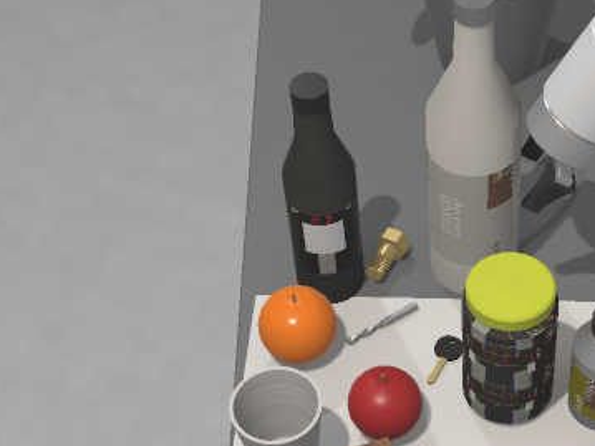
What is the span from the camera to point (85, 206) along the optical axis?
8.127 feet

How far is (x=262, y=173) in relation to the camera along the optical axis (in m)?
1.364

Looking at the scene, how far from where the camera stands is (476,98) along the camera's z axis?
1.090m

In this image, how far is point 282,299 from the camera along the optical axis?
1.184 meters

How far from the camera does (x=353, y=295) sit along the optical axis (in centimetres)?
125.6

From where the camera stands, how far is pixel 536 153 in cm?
117.4

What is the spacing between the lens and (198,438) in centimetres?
214.2

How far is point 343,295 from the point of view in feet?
4.093

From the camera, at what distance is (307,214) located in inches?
46.02
